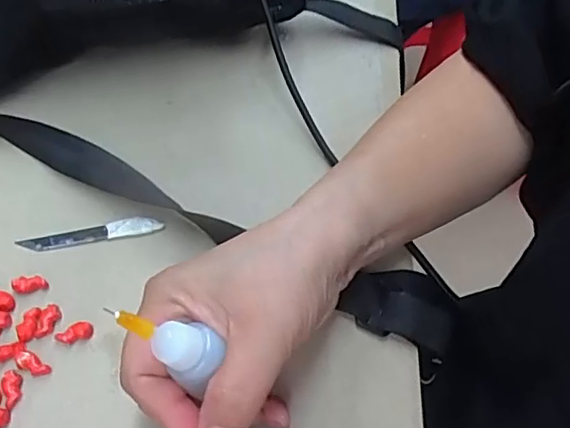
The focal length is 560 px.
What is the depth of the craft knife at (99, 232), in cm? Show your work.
Edge pixels: (18, 246), (163, 223)
Physical size across the view ~ 8.4 cm
Size in pixels = sqrt((163 - 18)**2 + (246 - 223)**2) = 147 px
Distance from the camera = focal length * physical size / size in pixels = 560 * 8.4 / 147 = 32.0 cm
